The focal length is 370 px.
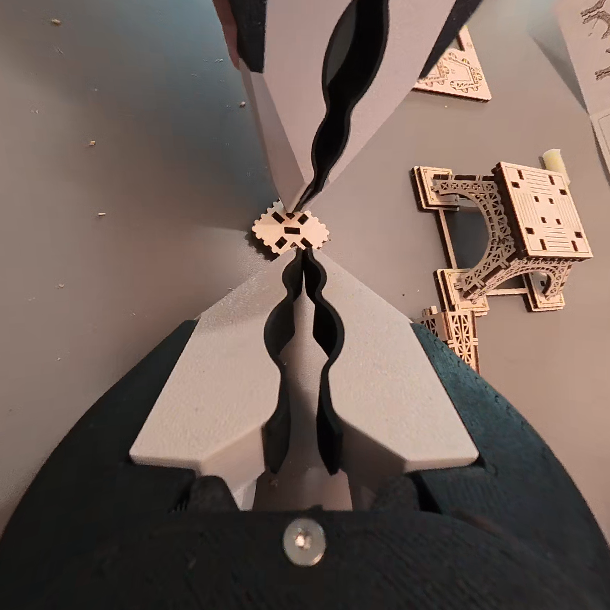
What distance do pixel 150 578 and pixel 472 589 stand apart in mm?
40

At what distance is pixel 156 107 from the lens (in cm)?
15.4

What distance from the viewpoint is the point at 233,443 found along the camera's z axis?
6.7cm

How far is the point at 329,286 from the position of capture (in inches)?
4.27

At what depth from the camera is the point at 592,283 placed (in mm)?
230

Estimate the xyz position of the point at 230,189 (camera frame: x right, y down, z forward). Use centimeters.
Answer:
(-3.2, -5.1, 15.7)

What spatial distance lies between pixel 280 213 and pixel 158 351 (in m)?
0.090

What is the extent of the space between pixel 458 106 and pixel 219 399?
0.240m

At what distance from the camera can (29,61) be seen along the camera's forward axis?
0.139 metres

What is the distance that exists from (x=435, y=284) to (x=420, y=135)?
9.1 centimetres

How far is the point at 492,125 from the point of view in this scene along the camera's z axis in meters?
0.235

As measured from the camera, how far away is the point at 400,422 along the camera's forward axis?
0.071 meters

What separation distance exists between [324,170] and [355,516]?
0.371 feet

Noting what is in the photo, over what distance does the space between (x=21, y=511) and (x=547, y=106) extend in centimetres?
35.5

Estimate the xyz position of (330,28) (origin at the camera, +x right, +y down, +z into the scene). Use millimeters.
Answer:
(7, -74, 94)

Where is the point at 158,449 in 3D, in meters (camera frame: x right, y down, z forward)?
(-0.026, 0.025, 0.066)

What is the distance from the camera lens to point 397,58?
10.9 cm

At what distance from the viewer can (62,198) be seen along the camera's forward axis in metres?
0.132
